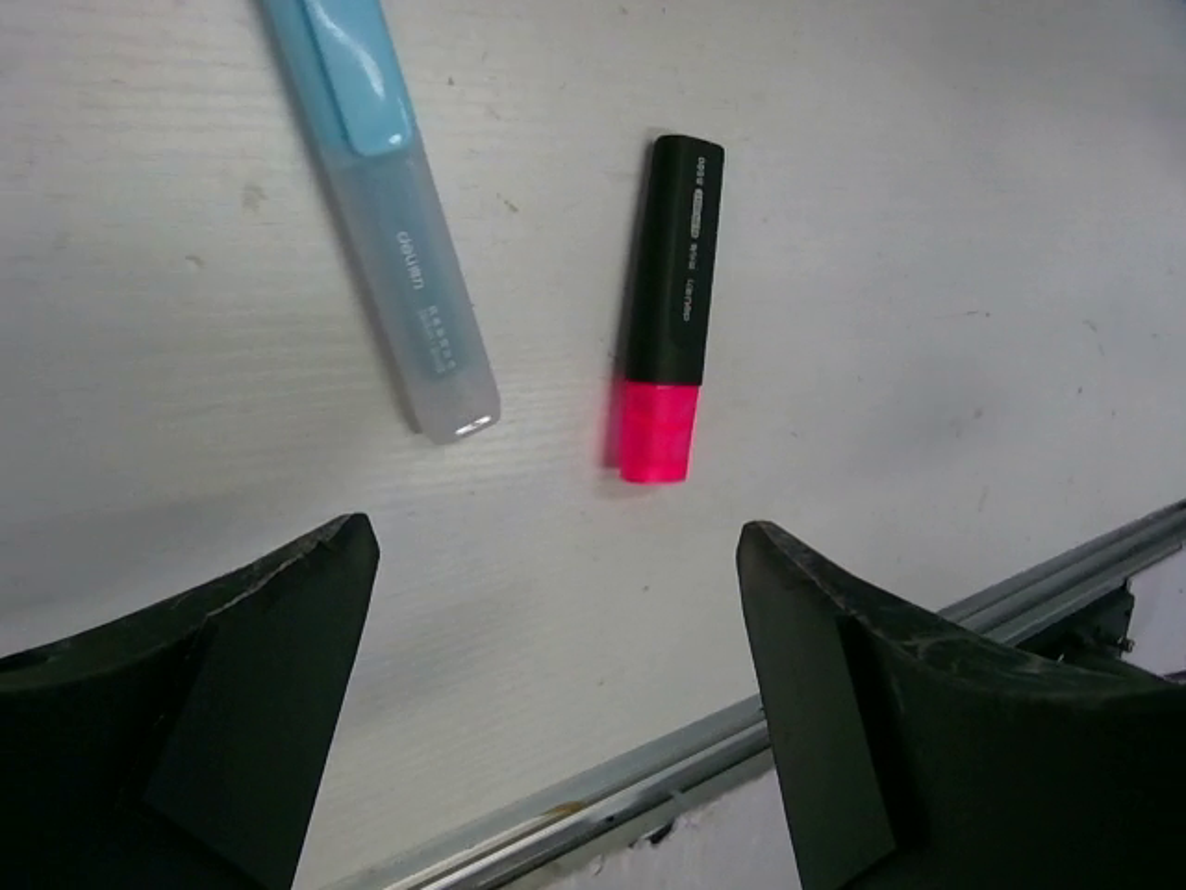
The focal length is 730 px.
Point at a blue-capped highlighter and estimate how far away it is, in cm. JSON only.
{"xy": [336, 41], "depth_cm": 15.1}
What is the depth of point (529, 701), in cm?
24.8
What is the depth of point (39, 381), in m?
0.152
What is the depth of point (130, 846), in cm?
7.3
